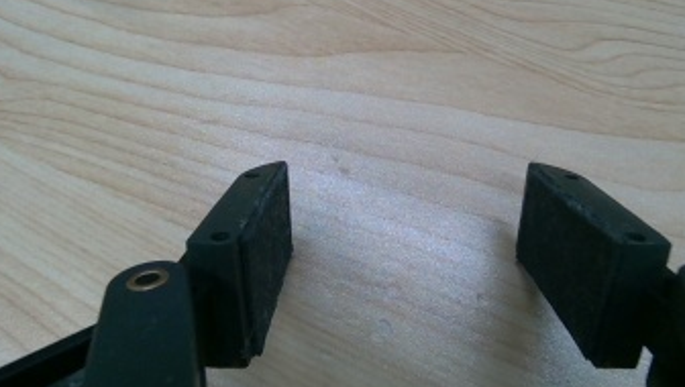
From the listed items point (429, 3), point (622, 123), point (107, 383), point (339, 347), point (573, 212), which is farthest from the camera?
point (429, 3)

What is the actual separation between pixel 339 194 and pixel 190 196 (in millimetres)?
39

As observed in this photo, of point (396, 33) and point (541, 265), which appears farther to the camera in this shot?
point (396, 33)

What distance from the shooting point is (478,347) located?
0.325 feet

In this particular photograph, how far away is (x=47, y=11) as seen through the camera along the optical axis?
155 mm

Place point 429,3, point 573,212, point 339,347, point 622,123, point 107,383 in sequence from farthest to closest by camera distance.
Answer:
point 429,3
point 622,123
point 339,347
point 573,212
point 107,383

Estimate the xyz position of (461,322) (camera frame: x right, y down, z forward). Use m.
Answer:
(0.028, 0.030, 0.102)

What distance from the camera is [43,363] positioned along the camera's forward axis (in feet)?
0.21

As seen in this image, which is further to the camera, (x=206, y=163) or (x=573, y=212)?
(x=206, y=163)

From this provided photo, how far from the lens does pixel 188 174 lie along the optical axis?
0.12 metres

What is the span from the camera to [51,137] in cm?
13.1

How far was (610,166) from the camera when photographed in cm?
11.7

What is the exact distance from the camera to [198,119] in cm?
13.1

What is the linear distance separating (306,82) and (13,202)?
85 millimetres

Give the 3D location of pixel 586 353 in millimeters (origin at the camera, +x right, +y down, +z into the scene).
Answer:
(41, 27, 72)

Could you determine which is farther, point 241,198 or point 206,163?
point 206,163

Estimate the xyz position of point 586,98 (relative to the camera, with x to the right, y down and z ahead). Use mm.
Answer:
(73, -29, 128)

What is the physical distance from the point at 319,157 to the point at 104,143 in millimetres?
61

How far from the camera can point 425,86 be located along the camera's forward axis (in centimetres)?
13.2

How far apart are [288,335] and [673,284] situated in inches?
2.98

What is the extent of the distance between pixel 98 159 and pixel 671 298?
0.14 meters

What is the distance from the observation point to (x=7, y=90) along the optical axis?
0.457ft

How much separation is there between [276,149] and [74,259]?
0.187ft
